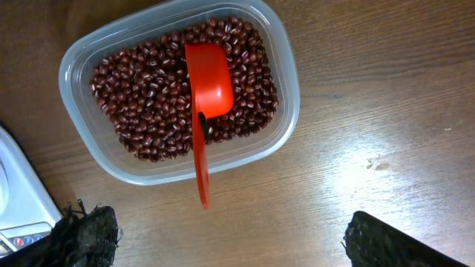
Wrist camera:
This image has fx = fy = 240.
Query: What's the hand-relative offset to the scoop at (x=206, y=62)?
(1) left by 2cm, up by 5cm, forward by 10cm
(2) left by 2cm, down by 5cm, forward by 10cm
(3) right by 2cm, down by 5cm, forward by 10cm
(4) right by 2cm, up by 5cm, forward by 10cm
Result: 1
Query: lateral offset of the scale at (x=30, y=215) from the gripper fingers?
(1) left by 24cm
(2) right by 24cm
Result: 1
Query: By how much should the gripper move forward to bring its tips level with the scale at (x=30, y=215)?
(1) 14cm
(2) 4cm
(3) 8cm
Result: 1
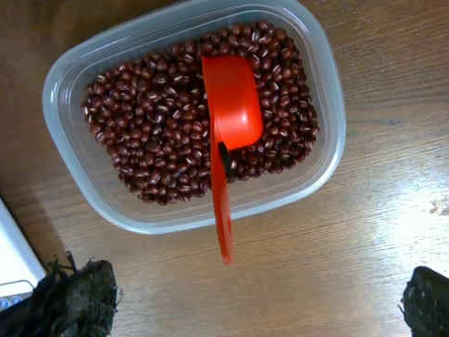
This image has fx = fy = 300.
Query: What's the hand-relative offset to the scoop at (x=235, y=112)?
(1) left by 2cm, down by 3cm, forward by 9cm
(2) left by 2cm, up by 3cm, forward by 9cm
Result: 2
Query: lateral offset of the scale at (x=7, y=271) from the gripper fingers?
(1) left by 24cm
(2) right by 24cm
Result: 1
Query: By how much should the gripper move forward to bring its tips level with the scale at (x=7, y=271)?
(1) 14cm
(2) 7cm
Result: 1
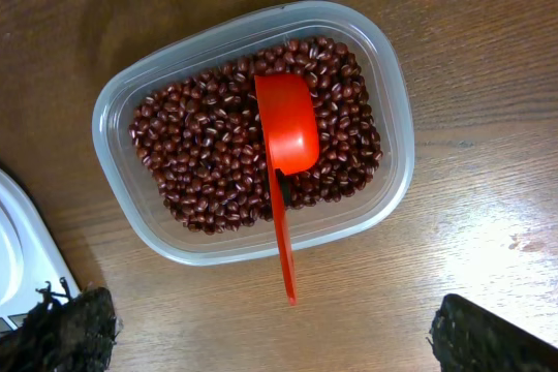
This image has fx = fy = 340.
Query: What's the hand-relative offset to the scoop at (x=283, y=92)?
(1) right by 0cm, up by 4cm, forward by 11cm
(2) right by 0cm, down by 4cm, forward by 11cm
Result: 1
